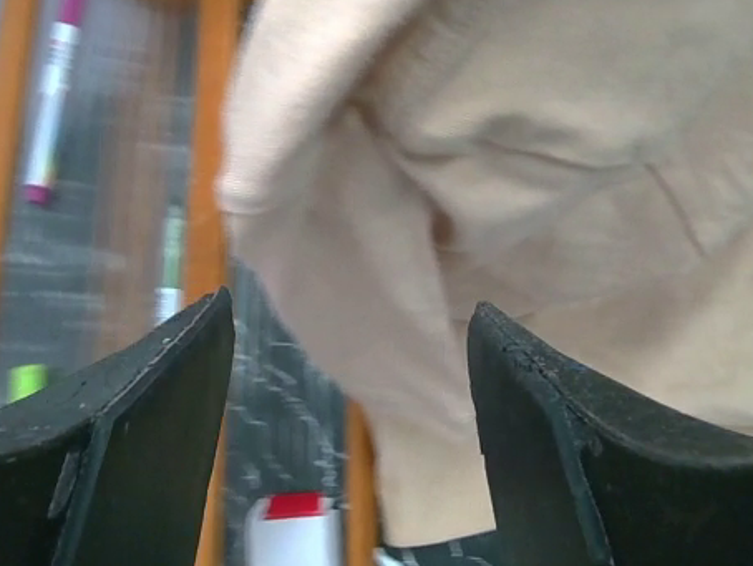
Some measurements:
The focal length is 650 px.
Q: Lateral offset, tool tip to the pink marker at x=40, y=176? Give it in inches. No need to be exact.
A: Left 6 in
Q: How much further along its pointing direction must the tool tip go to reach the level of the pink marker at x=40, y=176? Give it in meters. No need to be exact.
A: 0.15 m
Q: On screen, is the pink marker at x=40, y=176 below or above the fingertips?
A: Above
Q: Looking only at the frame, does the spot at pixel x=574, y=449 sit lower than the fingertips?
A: Yes
